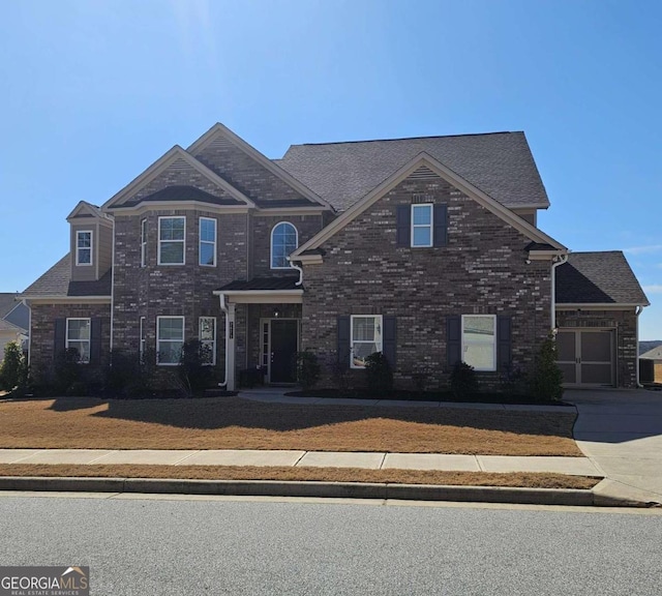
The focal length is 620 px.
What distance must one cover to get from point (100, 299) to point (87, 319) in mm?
1004

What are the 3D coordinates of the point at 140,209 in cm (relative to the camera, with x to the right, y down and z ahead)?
(-626, -290, 2036)

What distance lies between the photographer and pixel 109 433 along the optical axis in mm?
12492

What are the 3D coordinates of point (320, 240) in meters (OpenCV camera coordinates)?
(-0.32, -1.69, 18.25)

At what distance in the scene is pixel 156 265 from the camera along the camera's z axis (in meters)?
19.8

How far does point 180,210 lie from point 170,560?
15.5 meters

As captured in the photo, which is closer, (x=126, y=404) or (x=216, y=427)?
(x=216, y=427)

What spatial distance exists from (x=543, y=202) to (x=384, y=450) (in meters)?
12.8

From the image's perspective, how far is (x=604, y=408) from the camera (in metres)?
15.0

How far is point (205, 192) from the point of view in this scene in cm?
2053

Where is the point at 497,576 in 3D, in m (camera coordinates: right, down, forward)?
(1.36, 2.29, 5.10)

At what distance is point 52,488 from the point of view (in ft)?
28.6

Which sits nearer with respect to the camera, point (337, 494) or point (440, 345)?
point (337, 494)

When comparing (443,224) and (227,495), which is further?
(443,224)

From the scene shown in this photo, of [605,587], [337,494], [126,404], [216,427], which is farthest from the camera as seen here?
[126,404]

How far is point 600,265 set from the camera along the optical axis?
73.6 ft

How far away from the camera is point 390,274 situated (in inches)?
703

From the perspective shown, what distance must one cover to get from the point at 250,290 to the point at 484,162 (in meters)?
10.5

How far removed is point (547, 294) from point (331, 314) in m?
6.04

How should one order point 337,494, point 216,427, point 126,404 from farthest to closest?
point 126,404
point 216,427
point 337,494

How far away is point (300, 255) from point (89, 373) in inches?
358

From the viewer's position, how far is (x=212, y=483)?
8.38 metres

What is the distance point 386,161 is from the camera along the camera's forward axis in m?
24.2
